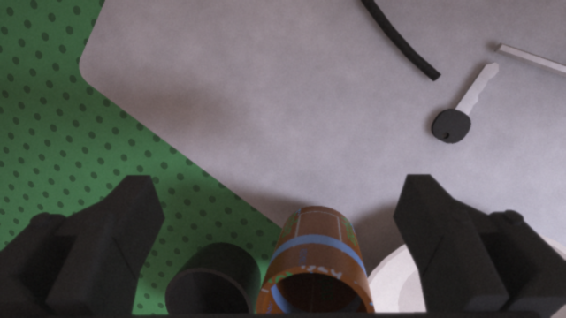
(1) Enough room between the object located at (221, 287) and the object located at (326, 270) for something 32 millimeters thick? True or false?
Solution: False.
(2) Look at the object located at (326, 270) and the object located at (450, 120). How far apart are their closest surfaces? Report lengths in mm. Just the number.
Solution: 74
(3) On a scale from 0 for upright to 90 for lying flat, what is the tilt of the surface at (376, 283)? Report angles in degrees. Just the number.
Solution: 57
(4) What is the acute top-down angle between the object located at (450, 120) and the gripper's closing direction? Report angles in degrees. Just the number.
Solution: 63
